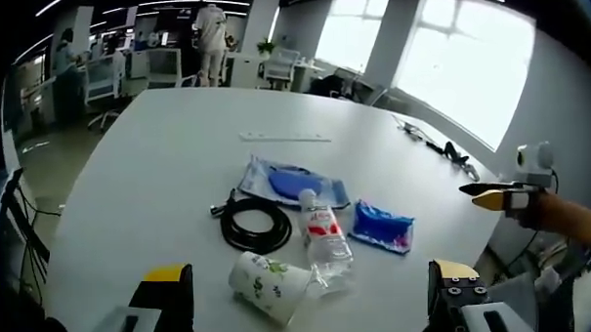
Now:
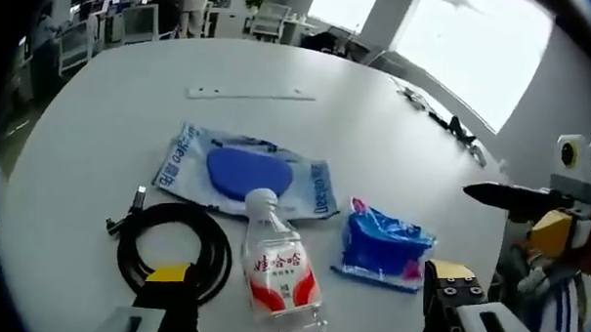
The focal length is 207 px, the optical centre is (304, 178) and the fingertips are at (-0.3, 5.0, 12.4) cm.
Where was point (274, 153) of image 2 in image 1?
[309, 175]
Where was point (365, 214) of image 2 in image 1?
[367, 208]
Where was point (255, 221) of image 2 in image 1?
[305, 207]
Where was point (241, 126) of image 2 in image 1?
[286, 158]
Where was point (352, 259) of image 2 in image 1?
[359, 231]
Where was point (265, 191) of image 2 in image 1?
[309, 191]
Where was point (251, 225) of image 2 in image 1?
[303, 209]
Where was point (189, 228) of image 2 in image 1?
[264, 213]
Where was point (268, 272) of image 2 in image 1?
[317, 220]
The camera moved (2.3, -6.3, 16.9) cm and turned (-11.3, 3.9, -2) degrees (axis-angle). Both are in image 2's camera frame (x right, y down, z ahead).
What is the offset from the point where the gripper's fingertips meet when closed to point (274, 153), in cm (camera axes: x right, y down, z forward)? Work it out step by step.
Same point in image 1: (309, 175)
Lens distortion: small
With the camera's turn undone = (309, 175) rotated by (11.3, -3.9, 2) degrees = (296, 133)
Parallax in x = 296 - 274 = 22 px
Pixels from centre = 296 - 304 = -8 px
Depth = (focal length * move right - pixels from centre * move ahead) / parallax = (207 * 2.3 - (-8) * 16.9) / 22 = (476.1 - (-135.2)) / 22 = 611.3 / 22 = 27.8 cm
Right of the camera = (x - centre x) * depth / focal length = (274 - 304) * 27.8 / 207 = -4.0 cm
Down from the camera = (y - centre y) * depth / focal length = (153 - 178) * 27.8 / 207 = -3.4 cm
From the fingertips = (right, down, depth) - fingertips = (-4.0, -3.4, 27.8) - (-0.3, 5.0, 12.4) = (-3.7, -8.4, 15.4) cm
Between the fingers? no
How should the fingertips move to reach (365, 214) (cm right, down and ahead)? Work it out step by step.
Same point in image 1: (367, 208)
Lens distortion: small
With the camera's turn undone = (367, 208) rotated by (11.3, -3.9, 2) degrees = (351, 169)
Parallax in y = 169 - 214 = -45 px
Pixels from centre = 169 - 178 = -9 px
Depth = (focal length * move down - pixels from centre * move ahead) / parallax = (207 * (-6.3) - (-9) * 16.9) / (-45) = (-1304.1 - (-152.1)) / (-45) = -1152 / (-45) = 25.6 cm
Right of the camera: about 7.9 cm
Down from the camera: about 4.6 cm
From the fingertips = (right, down, depth) - fingertips = (7.9, 4.6, 25.6) - (-0.3, 5.0, 12.4) = (8.2, -0.4, 13.2) cm
Between the fingers? no
